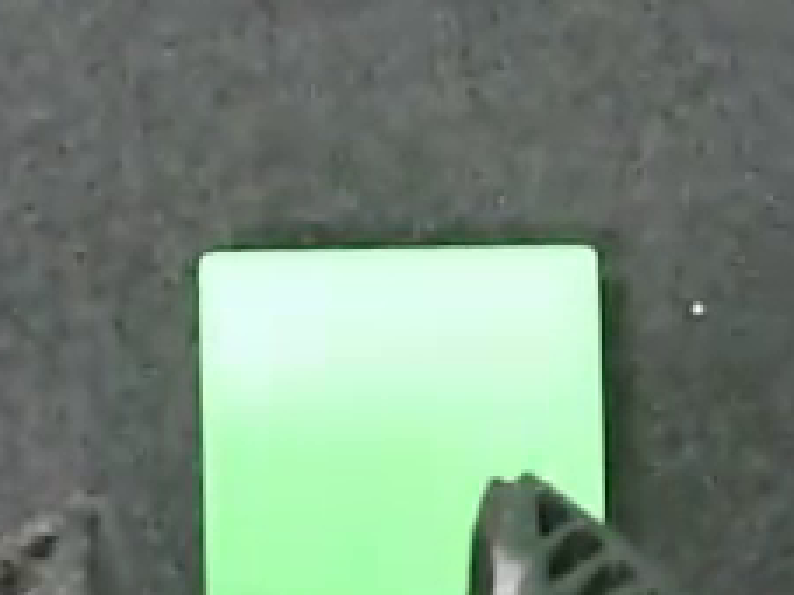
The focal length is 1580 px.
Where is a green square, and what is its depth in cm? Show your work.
Location: (376, 379)
Edges: (206, 453), (605, 446)
Span in the image = √((605 − 206)² + (453 − 446)²) = 399 px
Actual span ≈ 3.5 cm
Depth = focal length × actual span ÷ span in the image = 1580 × 3.5 ÷ 399 = 13.9 cm
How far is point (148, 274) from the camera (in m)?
0.148
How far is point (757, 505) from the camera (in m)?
0.147
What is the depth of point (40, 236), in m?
0.148
